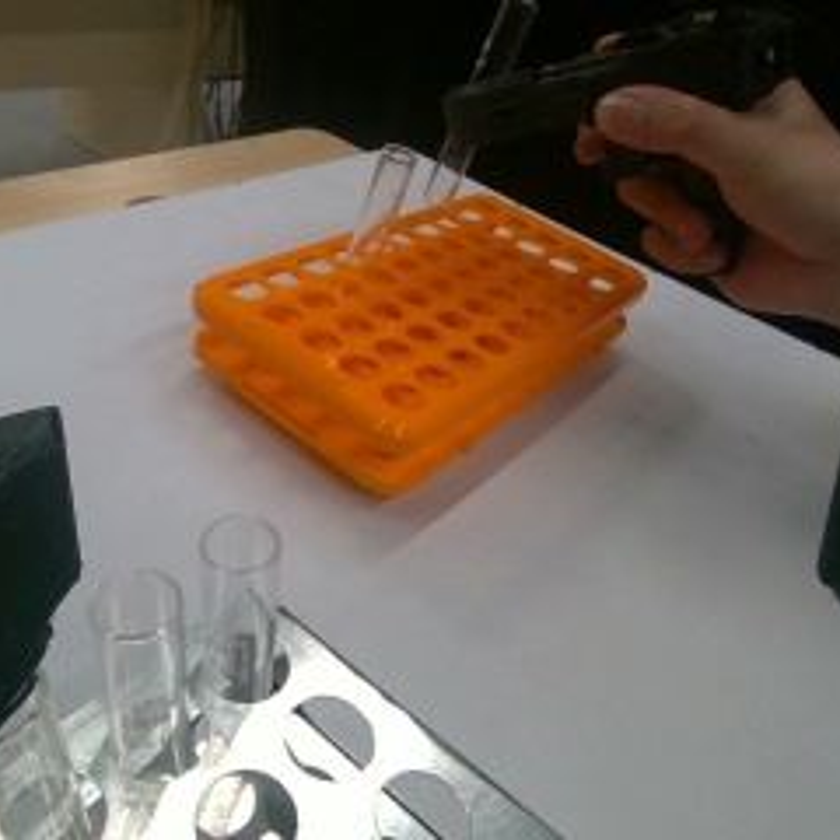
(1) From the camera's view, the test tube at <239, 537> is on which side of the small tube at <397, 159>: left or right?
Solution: left
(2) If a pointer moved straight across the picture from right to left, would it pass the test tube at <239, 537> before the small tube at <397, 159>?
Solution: no
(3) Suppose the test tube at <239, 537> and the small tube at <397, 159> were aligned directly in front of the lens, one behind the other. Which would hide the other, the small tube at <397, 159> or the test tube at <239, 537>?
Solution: the test tube
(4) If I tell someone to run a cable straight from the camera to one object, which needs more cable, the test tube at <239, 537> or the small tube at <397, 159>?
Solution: the small tube
